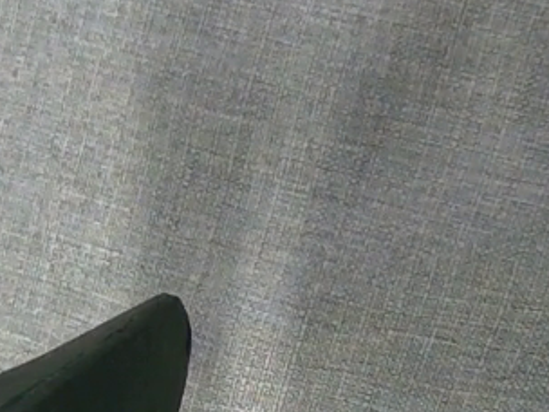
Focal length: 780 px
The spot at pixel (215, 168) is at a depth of 16.7 cm.
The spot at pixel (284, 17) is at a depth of 15.9 cm.
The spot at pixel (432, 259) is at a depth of 15.4 cm.
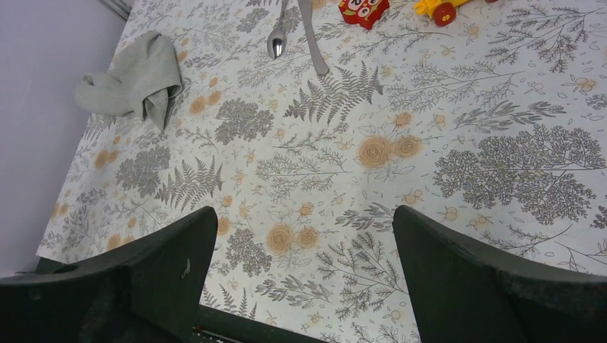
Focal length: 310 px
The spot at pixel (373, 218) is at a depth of 37.6 cm.
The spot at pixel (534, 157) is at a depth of 32.2 cm.
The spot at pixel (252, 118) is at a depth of 51.7 cm.
